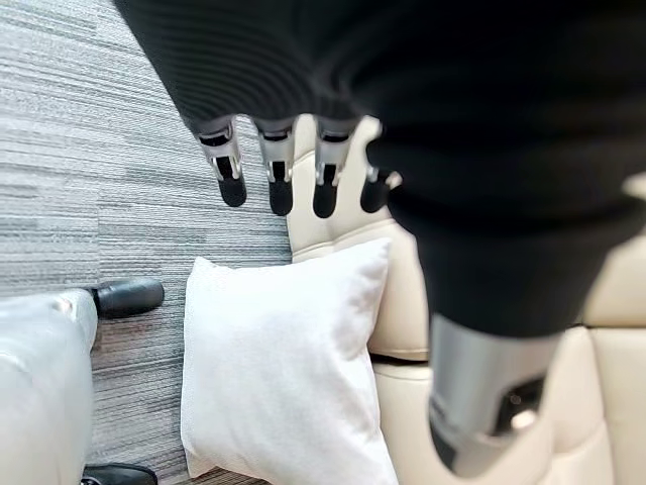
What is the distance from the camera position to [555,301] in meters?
0.049

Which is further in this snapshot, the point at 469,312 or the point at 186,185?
the point at 186,185

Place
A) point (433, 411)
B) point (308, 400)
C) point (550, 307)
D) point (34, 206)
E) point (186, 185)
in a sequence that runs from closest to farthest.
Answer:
point (550, 307)
point (433, 411)
point (308, 400)
point (34, 206)
point (186, 185)

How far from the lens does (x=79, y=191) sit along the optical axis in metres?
0.555

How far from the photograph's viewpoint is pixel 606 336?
0.740m

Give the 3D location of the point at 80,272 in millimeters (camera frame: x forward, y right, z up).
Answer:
(540, -427, -19)

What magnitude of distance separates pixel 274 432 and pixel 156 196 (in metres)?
0.481

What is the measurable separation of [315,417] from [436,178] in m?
0.434

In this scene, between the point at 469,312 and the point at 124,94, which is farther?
the point at 124,94

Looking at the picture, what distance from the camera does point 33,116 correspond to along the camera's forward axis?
535 mm

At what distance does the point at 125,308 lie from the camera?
54.4cm

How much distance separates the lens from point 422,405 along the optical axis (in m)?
0.452

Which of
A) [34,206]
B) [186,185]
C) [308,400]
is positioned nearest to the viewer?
[308,400]

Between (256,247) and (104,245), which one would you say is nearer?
(104,245)

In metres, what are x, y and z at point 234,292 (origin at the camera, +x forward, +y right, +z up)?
(0.546, -0.166, -0.055)

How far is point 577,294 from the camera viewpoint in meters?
0.049

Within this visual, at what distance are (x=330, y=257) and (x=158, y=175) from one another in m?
0.404

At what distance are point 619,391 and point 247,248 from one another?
2.979ft

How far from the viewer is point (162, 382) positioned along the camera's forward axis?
0.576 m

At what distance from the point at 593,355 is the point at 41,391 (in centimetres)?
97.5

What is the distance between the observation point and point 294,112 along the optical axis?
0.273 ft

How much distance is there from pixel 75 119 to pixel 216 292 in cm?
40.0

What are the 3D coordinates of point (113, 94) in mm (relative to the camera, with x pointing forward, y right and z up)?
(606, -416, 319)
